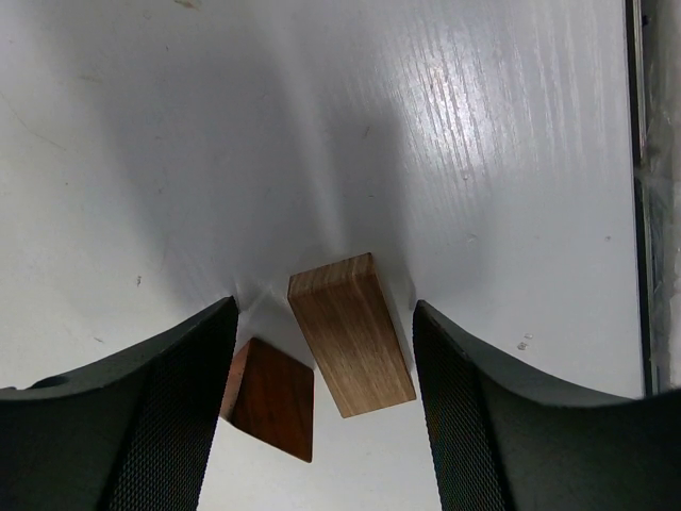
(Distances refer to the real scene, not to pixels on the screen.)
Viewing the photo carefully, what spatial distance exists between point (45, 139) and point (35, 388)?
0.083 metres

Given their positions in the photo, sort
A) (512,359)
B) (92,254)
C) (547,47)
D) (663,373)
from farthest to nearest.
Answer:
1. (663,373)
2. (92,254)
3. (547,47)
4. (512,359)

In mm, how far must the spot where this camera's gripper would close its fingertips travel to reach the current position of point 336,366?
21

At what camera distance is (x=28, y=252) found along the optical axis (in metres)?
0.139

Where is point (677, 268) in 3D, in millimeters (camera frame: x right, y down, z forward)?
(121, 4, 147)

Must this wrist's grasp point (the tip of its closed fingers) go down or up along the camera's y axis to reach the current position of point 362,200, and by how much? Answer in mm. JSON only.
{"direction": "up", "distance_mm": 36}

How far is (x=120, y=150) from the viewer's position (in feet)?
0.408

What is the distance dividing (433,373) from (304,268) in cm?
5.5

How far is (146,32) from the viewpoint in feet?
0.361

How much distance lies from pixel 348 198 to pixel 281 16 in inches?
2.14

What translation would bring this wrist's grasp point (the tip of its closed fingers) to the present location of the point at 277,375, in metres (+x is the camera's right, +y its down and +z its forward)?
(-0.017, 0.025, 0.004)

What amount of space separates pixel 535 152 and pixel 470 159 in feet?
0.067

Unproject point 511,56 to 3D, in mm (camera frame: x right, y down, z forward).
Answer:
(48, -56, 116)

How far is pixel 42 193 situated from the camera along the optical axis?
13.0 cm

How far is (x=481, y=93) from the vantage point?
0.120 metres

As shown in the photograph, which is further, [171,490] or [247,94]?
[247,94]

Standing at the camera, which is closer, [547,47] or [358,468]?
[547,47]

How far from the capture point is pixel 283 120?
12.2 cm

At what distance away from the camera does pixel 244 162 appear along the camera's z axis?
12.7 centimetres

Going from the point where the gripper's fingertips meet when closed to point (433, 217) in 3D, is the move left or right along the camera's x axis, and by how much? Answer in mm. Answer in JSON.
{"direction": "right", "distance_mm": 37}

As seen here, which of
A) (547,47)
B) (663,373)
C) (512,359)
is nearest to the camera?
(512,359)

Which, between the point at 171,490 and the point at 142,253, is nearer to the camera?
the point at 171,490

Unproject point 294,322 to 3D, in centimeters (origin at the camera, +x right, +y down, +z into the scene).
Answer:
(-1.7, 2.4, 15.5)

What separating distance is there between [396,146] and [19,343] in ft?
0.514

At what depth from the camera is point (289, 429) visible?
0.145 m

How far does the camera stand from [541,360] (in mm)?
169

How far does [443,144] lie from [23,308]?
15.7 cm
